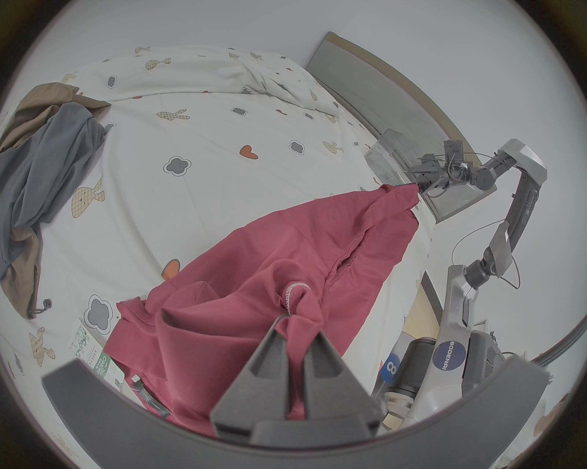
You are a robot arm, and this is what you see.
Operator: Figure out whether pixel column 354, row 360 or pixel column 358, row 112 is nearer the camera.
Robot: Pixel column 354, row 360.
Operator: From where the camera sits, does pixel column 188, row 176 lie nearer than pixel column 334, row 160?
Robot: Yep.
Operator: How far into the scene is pixel column 226, row 118, counting from the camera? A rough figure will do.
Robot: Approximately 318 mm.
Operator: So how far is pixel column 354, row 360 from pixel column 334, row 160? A rough figure will do.
Robot: Approximately 484 mm.
Operator: What is the depth value of pixel column 246, row 108? A rough figure will do.
Robot: Approximately 370 mm.
Operator: depth from camera for pixel column 234, row 99
A rough figure will do.
Robot: Approximately 368 mm.
Operator: Distance, pixel column 246, row 108 to pixel column 226, row 118? A rough figure will do.
Robot: Approximately 98 mm.
